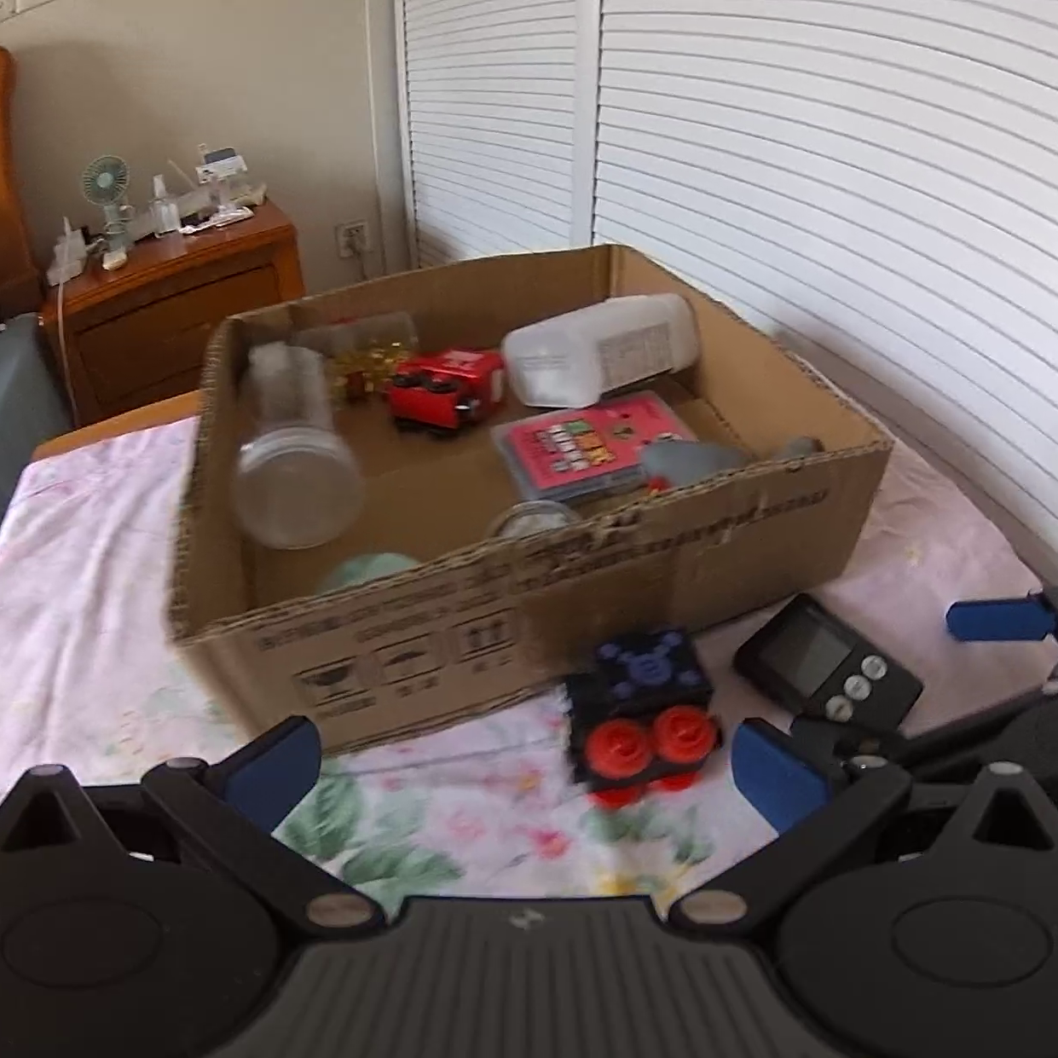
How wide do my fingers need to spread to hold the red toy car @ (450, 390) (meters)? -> Approximately 0.061 metres
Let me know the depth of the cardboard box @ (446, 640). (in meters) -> Approximately 0.189 metres
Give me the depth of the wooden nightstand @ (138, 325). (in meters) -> Approximately 0.875 metres
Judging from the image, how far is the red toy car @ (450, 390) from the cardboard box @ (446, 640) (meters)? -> Approximately 0.157 metres
